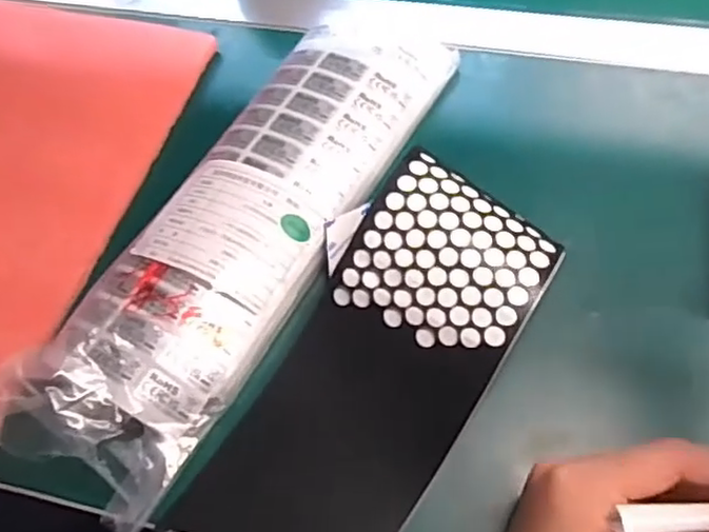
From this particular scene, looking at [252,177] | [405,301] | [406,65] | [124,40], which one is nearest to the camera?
[405,301]

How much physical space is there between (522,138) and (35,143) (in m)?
0.311

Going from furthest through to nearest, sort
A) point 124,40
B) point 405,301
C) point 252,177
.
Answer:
point 124,40 > point 252,177 > point 405,301

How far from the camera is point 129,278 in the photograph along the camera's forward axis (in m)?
0.384

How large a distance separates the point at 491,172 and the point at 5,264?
304mm

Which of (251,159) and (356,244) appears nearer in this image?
(356,244)

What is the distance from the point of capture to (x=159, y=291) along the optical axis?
14.60 inches

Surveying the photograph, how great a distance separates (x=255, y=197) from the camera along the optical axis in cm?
39.4

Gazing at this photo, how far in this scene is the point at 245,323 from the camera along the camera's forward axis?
1.228ft

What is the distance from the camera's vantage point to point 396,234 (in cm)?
36.7

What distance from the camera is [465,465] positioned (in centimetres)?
34.2

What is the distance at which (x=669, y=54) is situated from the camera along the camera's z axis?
45.3cm

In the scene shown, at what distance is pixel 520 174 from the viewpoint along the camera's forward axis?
1.478 ft

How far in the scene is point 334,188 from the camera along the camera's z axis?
0.408 m

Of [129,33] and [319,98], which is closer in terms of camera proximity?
[319,98]

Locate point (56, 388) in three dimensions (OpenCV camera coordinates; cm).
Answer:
(-14.3, 5.9, 33.7)

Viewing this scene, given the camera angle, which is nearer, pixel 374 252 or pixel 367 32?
pixel 374 252

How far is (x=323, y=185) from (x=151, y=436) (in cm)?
16.6

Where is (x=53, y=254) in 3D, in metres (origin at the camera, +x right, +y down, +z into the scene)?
(-0.183, -0.007, 0.424)

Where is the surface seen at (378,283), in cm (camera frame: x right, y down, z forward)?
(1.3, 0.9, 36.6)

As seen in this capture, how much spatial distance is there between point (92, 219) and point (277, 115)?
132mm

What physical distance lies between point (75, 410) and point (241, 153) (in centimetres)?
17.2

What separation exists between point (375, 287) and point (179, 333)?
105mm
